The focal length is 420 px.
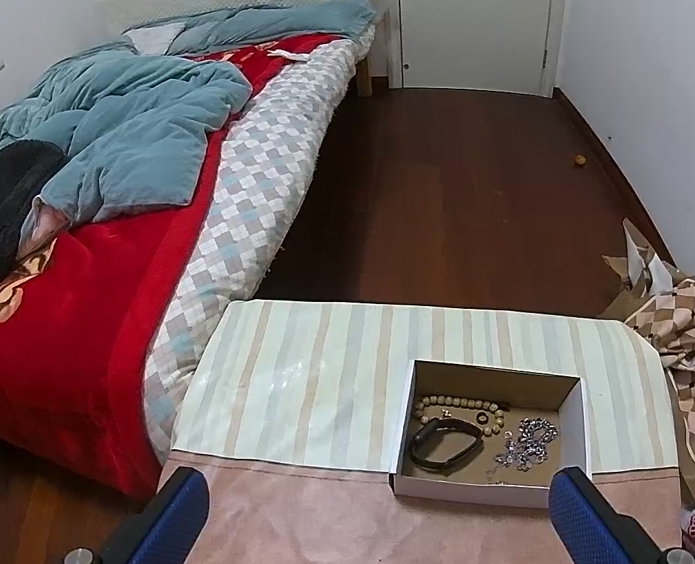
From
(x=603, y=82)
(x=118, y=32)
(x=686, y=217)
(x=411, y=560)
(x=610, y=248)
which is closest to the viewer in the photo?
(x=411, y=560)

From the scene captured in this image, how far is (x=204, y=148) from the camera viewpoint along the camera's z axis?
0.771 meters

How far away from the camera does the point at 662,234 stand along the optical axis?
1117 mm

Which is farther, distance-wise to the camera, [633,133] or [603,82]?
[603,82]

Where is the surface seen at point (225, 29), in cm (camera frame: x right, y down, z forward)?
(-56.7, -117.9, 164.1)

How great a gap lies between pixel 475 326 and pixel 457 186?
1101 millimetres

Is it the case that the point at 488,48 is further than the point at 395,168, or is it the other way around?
the point at 488,48

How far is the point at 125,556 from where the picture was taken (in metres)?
0.064

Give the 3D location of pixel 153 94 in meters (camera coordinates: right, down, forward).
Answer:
(-0.469, -0.470, 0.881)

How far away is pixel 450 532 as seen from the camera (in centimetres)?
34.1

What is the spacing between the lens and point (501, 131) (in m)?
1.802

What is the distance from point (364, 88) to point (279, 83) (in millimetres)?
1185

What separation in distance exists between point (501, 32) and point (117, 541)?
2453 mm

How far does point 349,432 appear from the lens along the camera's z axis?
0.428 metres

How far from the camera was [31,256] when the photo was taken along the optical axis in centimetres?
68.7

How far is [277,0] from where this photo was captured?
1772mm

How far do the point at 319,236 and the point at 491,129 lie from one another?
1047 millimetres

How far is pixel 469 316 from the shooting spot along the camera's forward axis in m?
0.516

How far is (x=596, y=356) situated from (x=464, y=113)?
5.868ft

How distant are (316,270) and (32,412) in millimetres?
876

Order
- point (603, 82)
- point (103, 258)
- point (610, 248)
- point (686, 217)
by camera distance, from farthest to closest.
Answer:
1. point (603, 82)
2. point (610, 248)
3. point (686, 217)
4. point (103, 258)

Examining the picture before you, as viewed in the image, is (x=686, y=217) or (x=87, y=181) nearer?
(x=87, y=181)

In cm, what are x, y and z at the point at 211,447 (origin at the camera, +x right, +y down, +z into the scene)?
(-15.6, 18.0, 42.9)
